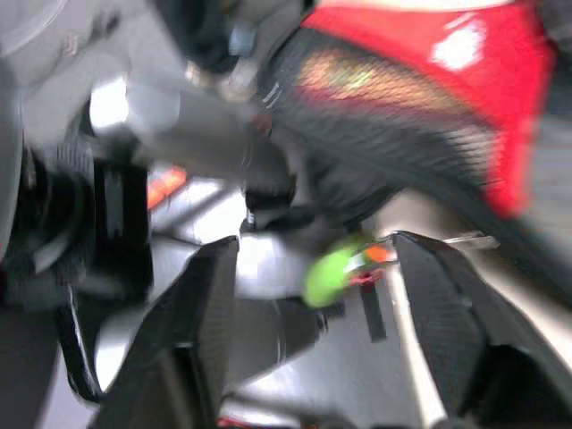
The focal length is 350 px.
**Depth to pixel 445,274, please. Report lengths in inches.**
Roughly 3.0 in.

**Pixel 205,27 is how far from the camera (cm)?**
Roughly 97.1 cm.

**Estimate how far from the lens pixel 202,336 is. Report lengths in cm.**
Roughly 6.6 cm.

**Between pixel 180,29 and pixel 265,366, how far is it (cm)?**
Roughly 92.1 cm.

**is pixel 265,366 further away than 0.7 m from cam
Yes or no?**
No.

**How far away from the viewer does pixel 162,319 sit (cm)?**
Roughly 6.8 cm.

